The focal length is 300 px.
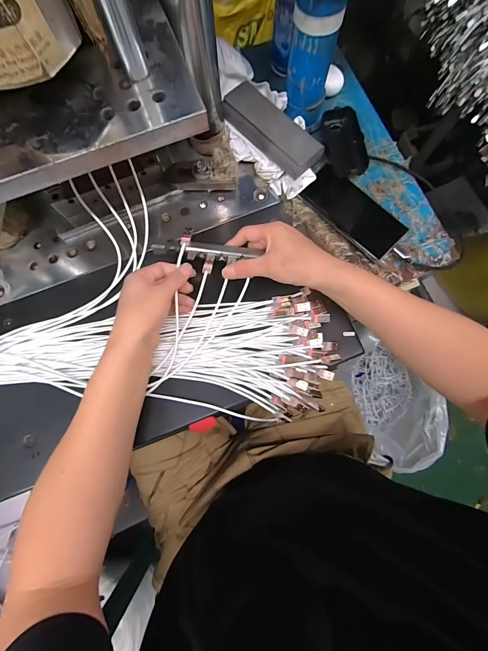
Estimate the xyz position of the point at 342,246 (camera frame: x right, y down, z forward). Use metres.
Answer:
(0.146, -0.116, 0.442)

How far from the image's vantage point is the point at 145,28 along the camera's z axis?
28.8cm

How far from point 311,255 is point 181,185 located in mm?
233

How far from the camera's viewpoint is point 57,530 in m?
0.276

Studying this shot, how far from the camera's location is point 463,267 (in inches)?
37.69

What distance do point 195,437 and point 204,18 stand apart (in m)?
0.584

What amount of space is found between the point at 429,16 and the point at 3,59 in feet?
2.442

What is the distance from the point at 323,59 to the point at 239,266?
28.4 centimetres

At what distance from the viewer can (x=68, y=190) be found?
41.2cm

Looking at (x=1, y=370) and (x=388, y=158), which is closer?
(x=1, y=370)

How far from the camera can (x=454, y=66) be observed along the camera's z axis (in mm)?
566

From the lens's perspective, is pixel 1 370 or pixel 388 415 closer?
pixel 1 370

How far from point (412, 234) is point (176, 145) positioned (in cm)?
38.5

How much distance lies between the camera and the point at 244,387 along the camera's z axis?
405 millimetres

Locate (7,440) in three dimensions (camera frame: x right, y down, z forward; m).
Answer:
(-0.314, 0.152, 0.398)

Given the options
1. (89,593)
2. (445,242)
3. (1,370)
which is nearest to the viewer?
(89,593)

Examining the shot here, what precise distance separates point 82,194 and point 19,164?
0.158 meters

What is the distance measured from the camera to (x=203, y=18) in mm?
311

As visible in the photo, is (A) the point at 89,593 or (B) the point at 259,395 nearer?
(A) the point at 89,593

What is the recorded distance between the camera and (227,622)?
24.7cm

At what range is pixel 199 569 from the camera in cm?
33.6

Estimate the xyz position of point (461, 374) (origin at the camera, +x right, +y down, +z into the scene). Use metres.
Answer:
(0.243, 0.054, 0.334)

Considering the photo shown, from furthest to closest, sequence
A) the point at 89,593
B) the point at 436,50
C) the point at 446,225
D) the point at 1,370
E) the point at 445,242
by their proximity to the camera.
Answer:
the point at 446,225, the point at 436,50, the point at 445,242, the point at 1,370, the point at 89,593
